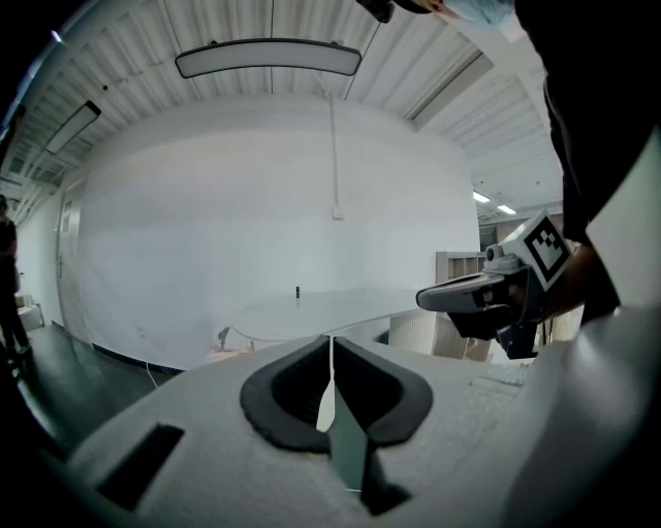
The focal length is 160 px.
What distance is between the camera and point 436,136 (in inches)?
54.21

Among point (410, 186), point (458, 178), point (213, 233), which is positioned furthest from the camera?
point (458, 178)

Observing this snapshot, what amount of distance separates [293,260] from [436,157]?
74.98 inches

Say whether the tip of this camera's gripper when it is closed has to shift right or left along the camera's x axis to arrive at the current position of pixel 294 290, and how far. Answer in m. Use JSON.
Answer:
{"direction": "left", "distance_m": 0.255}

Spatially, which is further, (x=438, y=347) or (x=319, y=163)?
(x=438, y=347)

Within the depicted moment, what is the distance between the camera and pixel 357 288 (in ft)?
3.841

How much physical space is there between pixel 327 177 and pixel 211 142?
98.0 centimetres

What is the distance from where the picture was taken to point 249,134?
920 mm

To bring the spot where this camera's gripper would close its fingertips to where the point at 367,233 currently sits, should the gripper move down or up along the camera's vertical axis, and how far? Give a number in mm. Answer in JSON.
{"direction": "up", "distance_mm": 281}

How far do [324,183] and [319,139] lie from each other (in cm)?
39.7

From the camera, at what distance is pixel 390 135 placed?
121.2 centimetres

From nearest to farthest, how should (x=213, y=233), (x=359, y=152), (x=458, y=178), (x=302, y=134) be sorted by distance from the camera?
1. (x=213, y=233)
2. (x=302, y=134)
3. (x=359, y=152)
4. (x=458, y=178)

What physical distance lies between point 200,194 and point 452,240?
2336 millimetres

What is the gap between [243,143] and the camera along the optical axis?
91.5cm

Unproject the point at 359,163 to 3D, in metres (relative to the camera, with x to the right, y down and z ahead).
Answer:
(0.243, -0.820, 1.142)

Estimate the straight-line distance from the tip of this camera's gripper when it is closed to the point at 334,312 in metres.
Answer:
0.614

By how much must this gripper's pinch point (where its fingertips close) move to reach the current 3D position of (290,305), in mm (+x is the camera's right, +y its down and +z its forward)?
(-222, 180, 703)

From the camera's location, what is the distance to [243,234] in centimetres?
96.0

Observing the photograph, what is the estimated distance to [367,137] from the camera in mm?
1152

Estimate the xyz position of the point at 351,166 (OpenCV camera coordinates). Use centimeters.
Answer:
(17.1, -77.4, 112.5)

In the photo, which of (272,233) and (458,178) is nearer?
(272,233)

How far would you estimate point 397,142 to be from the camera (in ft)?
4.035

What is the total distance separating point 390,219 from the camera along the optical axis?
1222mm

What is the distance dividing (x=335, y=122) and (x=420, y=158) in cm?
93.6

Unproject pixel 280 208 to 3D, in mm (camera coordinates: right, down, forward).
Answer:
(-344, -374, 1013)

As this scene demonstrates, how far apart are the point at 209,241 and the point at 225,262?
0.189 m
